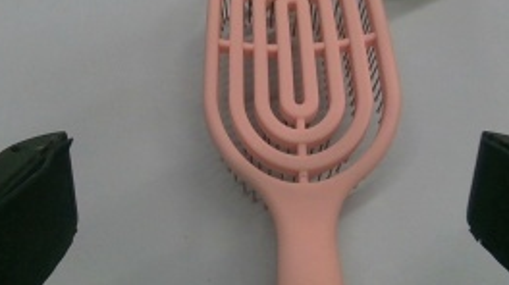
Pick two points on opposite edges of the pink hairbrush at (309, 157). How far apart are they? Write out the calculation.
True span ≈ 5.5 cm
Opposite edges: (224, 157), (380, 157)
Span in pixels = 380 - 224 = 156 px
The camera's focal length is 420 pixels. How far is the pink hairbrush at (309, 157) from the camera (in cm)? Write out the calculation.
Distance = focal length · true span / span in pixels = 420 · 5.5 / 156 = 14.8 cm
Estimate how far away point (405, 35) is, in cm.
21.7
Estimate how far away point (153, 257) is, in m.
0.16
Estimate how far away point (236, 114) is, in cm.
15.5
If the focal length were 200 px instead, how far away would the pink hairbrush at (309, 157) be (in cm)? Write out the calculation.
Distance = focal length · true span / span in pixels = 200 · 5.5 / 156 = 7.1 cm
